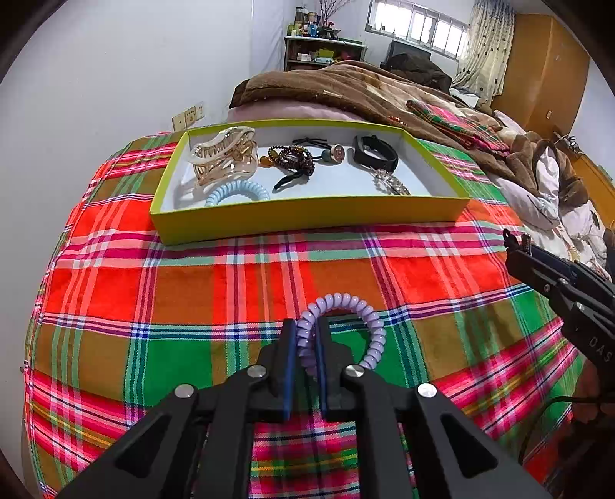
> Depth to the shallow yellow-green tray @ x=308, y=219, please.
6.6 inches
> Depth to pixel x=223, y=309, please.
5.3 inches
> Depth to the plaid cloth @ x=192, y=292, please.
5.5 inches
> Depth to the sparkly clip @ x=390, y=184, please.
8.8 inches
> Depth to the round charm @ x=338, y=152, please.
9.1 inches
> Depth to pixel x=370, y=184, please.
8.7 inches
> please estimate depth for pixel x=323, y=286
6.0 inches
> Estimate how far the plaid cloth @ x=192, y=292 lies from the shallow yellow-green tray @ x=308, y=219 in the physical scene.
3.7 inches
